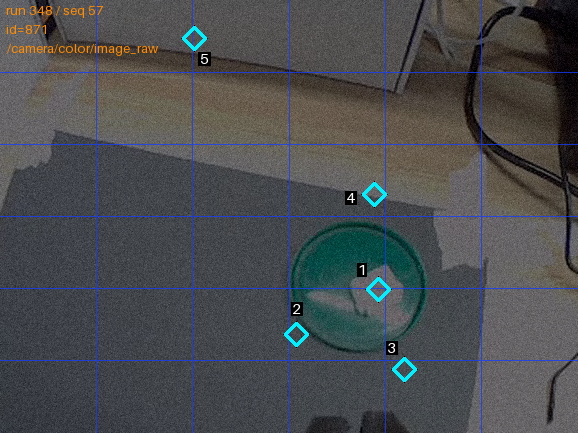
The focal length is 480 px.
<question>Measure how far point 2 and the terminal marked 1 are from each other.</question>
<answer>59 mm</answer>
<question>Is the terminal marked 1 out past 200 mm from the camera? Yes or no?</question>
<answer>yes</answer>
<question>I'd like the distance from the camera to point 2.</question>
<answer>283 mm</answer>
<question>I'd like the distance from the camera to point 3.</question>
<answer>272 mm</answer>
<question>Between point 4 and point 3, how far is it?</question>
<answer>124 mm</answer>
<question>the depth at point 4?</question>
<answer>323 mm</answer>
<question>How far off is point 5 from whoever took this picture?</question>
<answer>354 mm</answer>
